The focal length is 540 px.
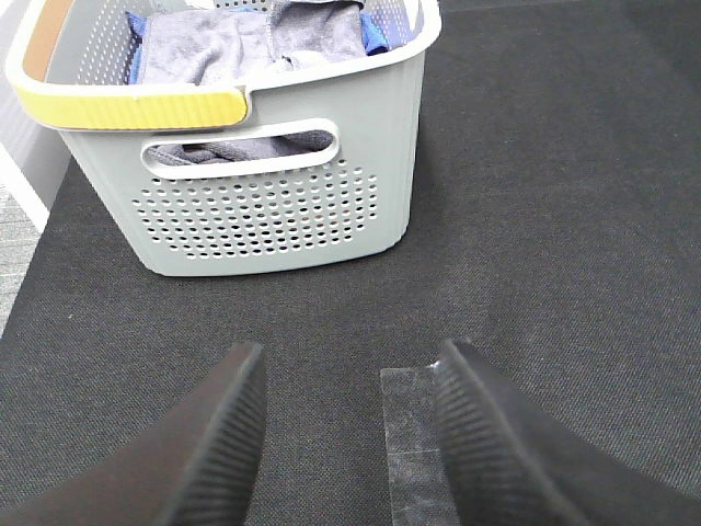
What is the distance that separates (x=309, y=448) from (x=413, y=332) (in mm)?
113

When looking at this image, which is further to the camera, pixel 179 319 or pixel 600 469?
pixel 179 319

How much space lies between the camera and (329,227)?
1.341 feet

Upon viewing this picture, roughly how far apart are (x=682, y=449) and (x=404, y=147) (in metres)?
0.26

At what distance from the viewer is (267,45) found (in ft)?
1.73

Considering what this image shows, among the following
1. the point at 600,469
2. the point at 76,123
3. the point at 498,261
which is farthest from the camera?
the point at 498,261

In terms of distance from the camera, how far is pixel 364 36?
53.0cm

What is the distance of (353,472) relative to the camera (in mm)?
345

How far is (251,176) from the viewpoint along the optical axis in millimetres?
354

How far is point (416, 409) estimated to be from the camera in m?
0.37

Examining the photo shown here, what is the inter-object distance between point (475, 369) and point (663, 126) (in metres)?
0.55

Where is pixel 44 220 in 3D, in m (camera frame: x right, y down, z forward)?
(-0.296, -0.018, 0.532)

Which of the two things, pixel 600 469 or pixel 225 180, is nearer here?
pixel 600 469

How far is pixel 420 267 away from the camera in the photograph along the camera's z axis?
0.45 m

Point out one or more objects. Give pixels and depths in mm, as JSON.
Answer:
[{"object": "bright blue cloth", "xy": [375, 31], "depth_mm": 537}, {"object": "towel", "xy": [220, 45], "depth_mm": 517}]

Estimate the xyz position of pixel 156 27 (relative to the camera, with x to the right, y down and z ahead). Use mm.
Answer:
(-186, -204, 527)

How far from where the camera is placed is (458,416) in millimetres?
112

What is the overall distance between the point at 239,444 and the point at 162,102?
0.778 ft
